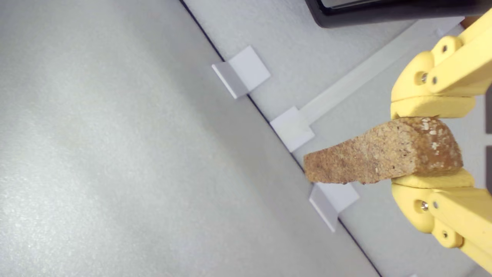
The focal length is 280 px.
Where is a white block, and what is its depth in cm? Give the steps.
Location: (289, 124)
Edge pixels: (282, 114), (303, 144)
Size in pixels = √((303 - 282)² + (144 - 114)²) = 37 px
Actual size ≈ 7.0 cm
Depth = focal length · actual size / size in pixels = 280 · 7.0 / 37 = 53.0 cm
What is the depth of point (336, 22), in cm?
44.1
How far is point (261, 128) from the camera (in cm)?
51.6
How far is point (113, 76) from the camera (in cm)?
40.3
